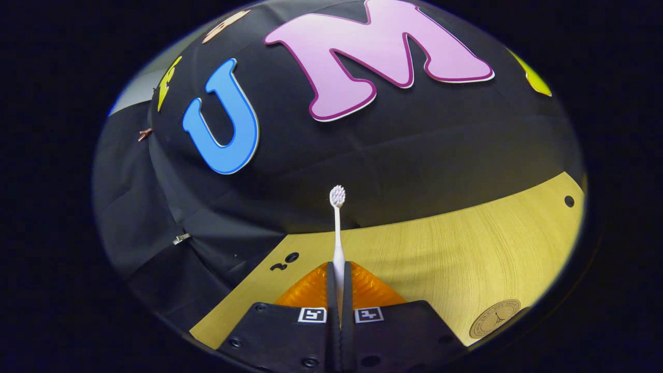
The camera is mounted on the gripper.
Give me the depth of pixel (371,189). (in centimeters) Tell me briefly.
The camera is 35.2 cm from pixel (371,189).
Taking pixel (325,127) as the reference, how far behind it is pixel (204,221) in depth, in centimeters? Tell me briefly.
Pixel (204,221) is 30.1 cm farther back.
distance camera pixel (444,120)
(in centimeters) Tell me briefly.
The camera is 20.9 cm from pixel (444,120).
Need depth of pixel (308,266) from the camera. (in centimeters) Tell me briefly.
About 38.0 cm from the camera.
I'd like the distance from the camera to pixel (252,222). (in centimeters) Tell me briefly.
Approximately 57.0 cm.
